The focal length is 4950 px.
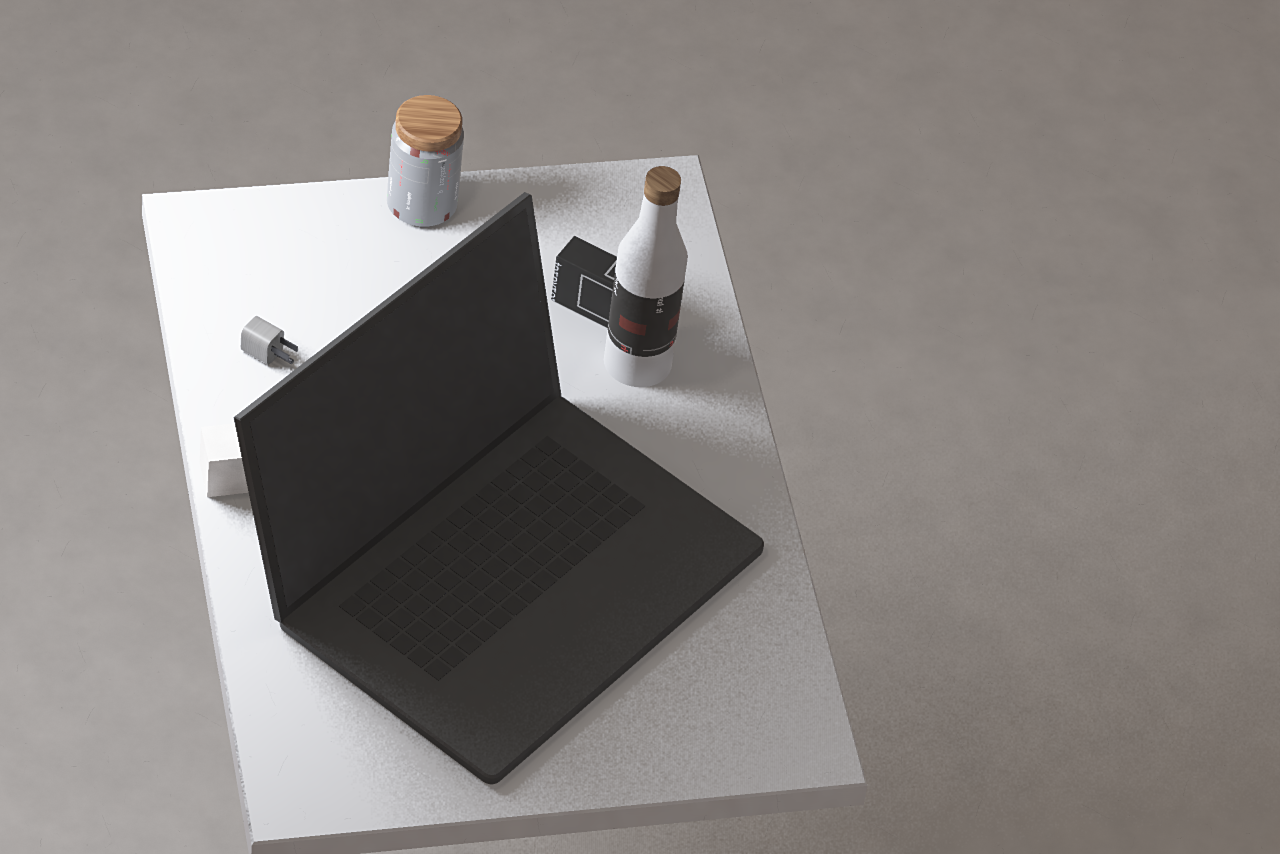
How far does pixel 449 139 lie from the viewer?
14.211ft

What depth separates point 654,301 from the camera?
422.6cm

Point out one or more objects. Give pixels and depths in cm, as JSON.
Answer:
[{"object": "laptop", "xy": [471, 512], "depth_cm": 418.2}, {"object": "bottle", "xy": [648, 287], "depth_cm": 421.3}]

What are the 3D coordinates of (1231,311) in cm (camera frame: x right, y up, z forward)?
(68.1, 13.3, 570.0)

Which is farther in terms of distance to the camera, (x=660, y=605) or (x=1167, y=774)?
(x=1167, y=774)

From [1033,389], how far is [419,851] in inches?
37.94

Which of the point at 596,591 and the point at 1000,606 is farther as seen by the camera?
the point at 1000,606

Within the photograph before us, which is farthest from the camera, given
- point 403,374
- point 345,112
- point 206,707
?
point 345,112

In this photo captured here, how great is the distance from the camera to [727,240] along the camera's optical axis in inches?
224.38

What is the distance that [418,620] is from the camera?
4.10 metres

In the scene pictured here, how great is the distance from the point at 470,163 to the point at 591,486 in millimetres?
1576

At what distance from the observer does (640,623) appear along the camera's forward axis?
412.2cm

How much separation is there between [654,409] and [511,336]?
170 mm

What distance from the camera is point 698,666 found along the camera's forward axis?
4113mm

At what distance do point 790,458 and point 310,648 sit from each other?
1.49 meters

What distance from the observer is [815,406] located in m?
5.54

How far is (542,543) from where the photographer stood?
416.8cm

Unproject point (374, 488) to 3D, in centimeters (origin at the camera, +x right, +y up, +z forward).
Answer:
(-22.1, -5.1, 412.0)
